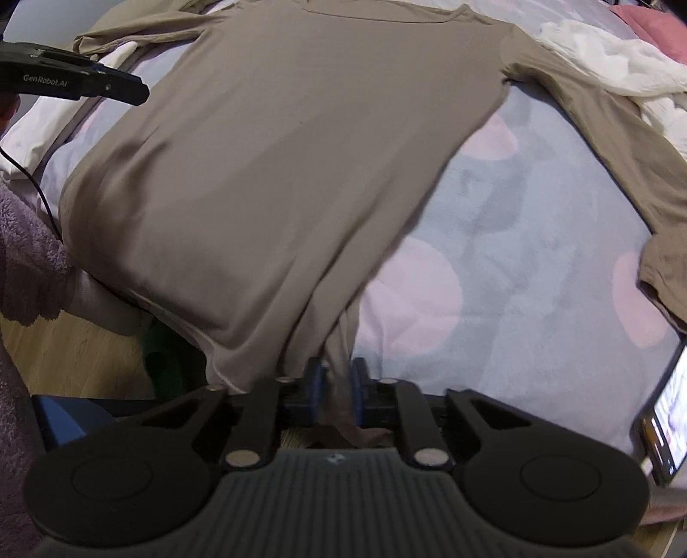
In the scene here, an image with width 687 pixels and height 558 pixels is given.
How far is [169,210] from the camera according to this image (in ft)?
0.669

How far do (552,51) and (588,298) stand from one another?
33.1 centimetres

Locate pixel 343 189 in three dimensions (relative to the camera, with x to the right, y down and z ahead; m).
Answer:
(0.003, -0.061, 0.191)

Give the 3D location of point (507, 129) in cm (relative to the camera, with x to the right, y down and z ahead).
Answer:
(13.3, -12.7, 20.7)

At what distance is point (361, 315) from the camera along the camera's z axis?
6.59 inches

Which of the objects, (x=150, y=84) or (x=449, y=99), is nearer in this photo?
(x=449, y=99)

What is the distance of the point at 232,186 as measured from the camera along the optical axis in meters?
0.203

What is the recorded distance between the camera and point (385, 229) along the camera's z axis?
179 millimetres

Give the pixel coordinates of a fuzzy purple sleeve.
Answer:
(25, 274)

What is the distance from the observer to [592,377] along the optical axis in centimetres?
13.9

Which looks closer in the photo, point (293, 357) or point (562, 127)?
point (293, 357)

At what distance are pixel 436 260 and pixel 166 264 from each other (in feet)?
0.561

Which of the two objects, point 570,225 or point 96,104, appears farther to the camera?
point 96,104

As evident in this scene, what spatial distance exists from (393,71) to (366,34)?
0.312 feet

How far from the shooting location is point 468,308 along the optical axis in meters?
0.163

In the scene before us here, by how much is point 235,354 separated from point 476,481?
15.4 centimetres

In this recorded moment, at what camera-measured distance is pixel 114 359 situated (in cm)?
68.3

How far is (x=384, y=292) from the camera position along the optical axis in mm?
170
